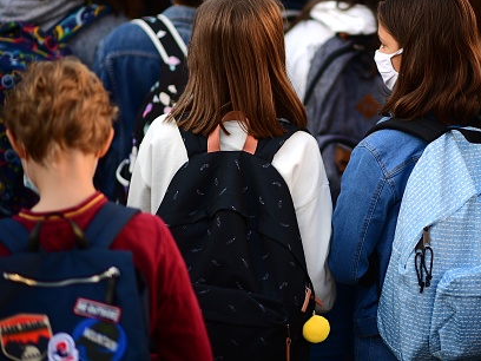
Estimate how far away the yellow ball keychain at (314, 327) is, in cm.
523.4
